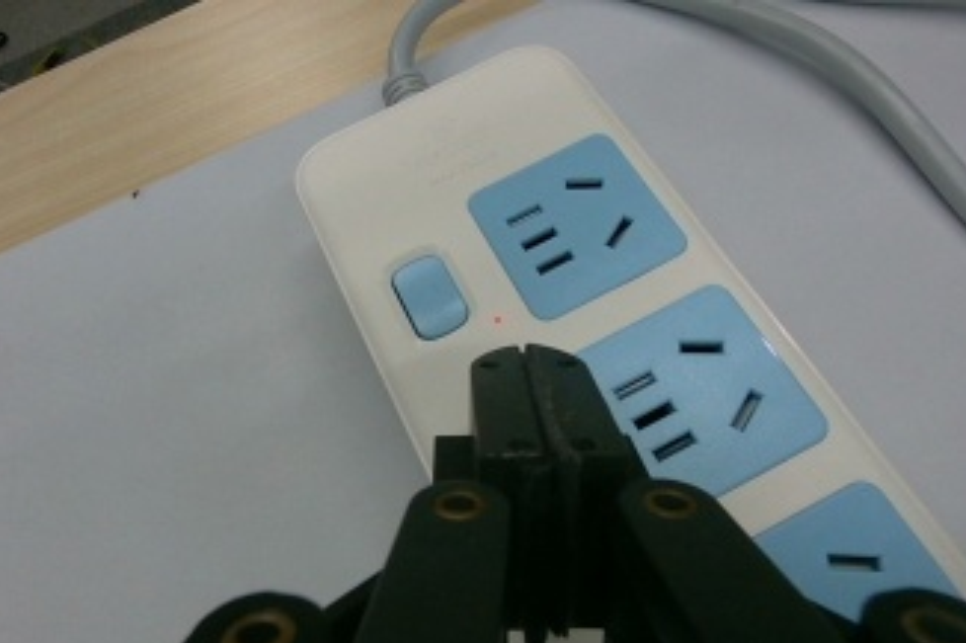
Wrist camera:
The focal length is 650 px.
[INFO] the blue rocker switch span across (centimeters): 1.2
[INFO] the blue rocker switch depth from viewpoint (centimeters): 12.9
[INFO] the wooden strip at <66, 146> or the small red light in front: small red light
[INFO] the white power strip at <585, 297> depth estimate (centimeters): 12.4
